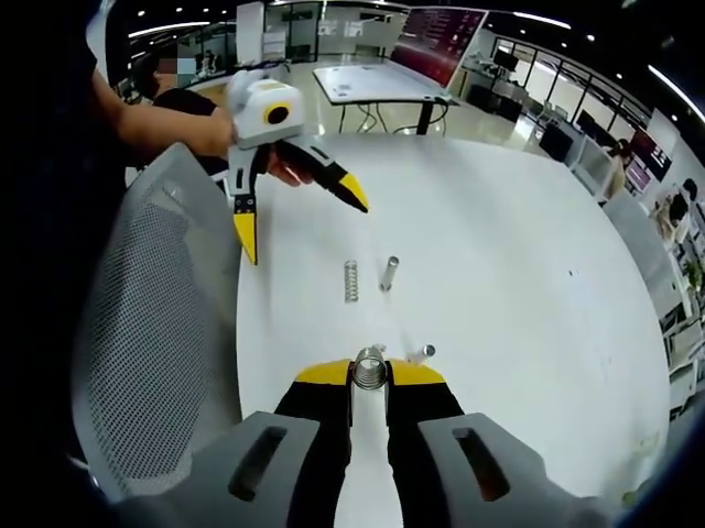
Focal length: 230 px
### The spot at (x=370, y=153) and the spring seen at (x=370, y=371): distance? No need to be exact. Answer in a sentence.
Measured in 3D, the distance from the spot at (x=370, y=153) to the spring seen at (x=370, y=371) is 48 centimetres.

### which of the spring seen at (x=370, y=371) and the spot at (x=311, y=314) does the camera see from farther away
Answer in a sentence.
Measured from the camera, the farther of the spring seen at (x=370, y=371) and the spot at (x=311, y=314) is the spot at (x=311, y=314).

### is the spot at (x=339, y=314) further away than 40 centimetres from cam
Nope

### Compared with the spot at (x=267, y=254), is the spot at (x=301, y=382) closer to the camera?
Yep

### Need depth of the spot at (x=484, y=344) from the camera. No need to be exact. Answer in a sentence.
The camera is separated from the spot at (x=484, y=344) by 26 centimetres.

